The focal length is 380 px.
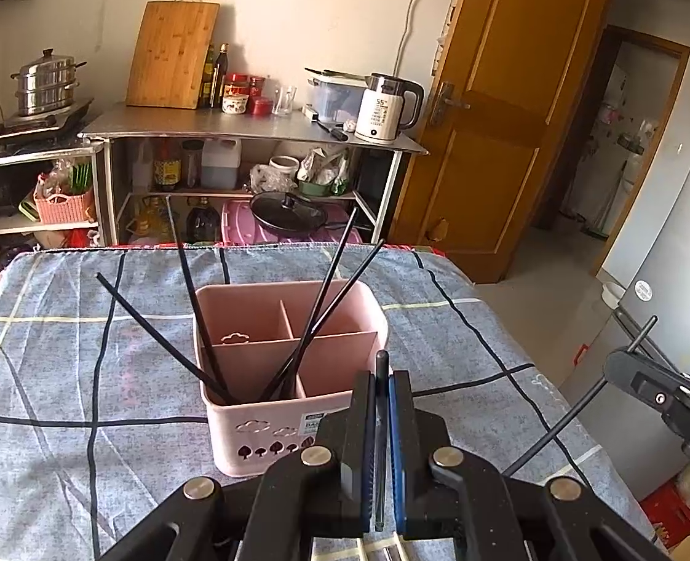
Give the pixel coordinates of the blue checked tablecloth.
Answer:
(50, 438)

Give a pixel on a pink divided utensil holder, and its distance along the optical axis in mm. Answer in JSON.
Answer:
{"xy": [253, 425], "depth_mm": 262}

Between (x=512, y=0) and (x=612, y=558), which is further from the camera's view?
(x=512, y=0)

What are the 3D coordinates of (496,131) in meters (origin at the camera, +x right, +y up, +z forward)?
(0.640, 0.646, 1.447)

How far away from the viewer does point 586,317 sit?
2000 mm

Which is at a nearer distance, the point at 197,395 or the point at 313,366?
the point at 313,366

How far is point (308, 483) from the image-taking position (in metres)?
0.07

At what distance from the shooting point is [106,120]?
3.323 ft

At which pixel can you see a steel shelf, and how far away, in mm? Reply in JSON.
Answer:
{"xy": [253, 130], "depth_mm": 1150}

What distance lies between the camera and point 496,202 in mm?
1700

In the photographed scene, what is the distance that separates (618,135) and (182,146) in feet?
12.13

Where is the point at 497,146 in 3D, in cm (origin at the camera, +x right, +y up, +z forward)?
(66.3, 59.9, 149.7)

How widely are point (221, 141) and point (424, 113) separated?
2.638 ft

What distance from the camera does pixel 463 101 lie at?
1320 millimetres

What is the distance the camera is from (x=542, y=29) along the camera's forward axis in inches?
46.25

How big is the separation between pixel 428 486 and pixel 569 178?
11.668ft

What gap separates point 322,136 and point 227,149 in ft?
1.40

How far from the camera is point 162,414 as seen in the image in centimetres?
32.6

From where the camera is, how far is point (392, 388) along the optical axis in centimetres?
11.0

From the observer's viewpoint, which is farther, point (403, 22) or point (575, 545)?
point (403, 22)
